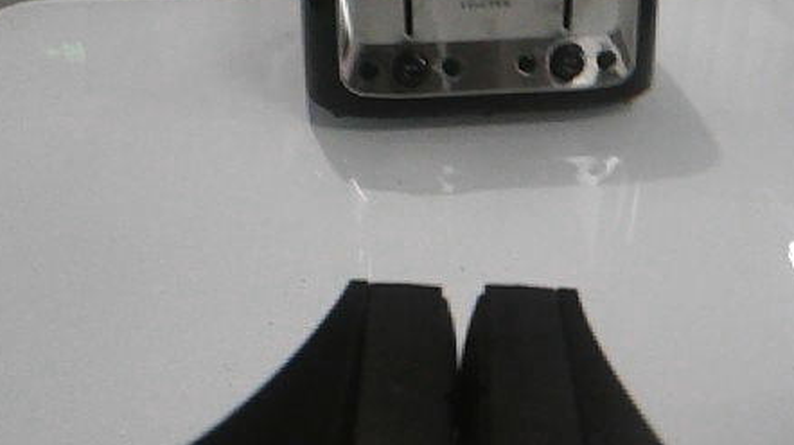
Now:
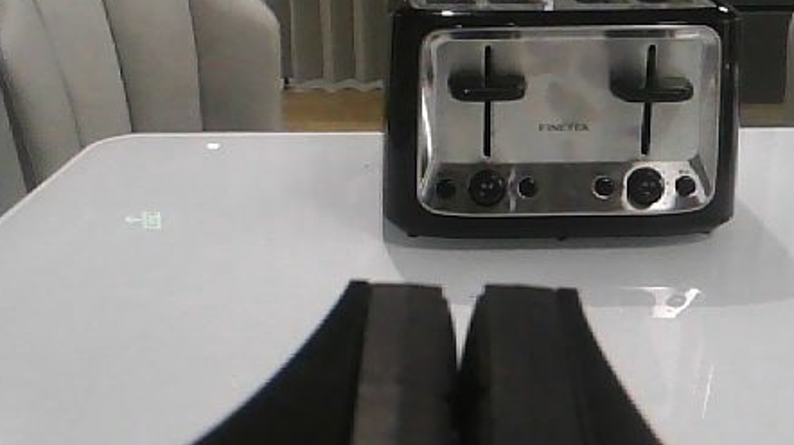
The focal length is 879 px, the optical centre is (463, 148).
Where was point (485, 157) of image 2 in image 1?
[408, 37]
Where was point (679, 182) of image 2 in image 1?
[601, 56]
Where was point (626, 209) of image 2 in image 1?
[549, 85]
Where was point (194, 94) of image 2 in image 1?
out of view
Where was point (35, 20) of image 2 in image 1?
out of view
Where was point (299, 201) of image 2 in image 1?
[219, 79]
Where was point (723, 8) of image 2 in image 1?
out of view
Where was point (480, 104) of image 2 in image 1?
out of view
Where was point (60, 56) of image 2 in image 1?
out of view
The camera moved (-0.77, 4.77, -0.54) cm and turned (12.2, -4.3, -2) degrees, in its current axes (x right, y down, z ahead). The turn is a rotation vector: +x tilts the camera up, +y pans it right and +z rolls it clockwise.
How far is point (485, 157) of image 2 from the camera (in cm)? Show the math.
Same point in image 1: (408, 37)
Lens distortion: small
Corrected for the turn = (408, 37) rotated by (-12.2, 4.3, 2) degrees = (475, 224)
Shift in y = 224 − 157 = 67 px
Pixels from centre = 224 − 148 = 76 px
Depth = (focal length × move down − pixels from centre × move ahead) / shift = (879 × 4.77 − 76 × (-0.54)) / 67 = (4192.83 − (-41.04)) / 67 = 4233.87 / 67 = 63.2 cm
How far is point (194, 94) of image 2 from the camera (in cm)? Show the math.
Same point in image 1: out of view, so can't triangulate
Depth by eye ≈ 164.9 cm
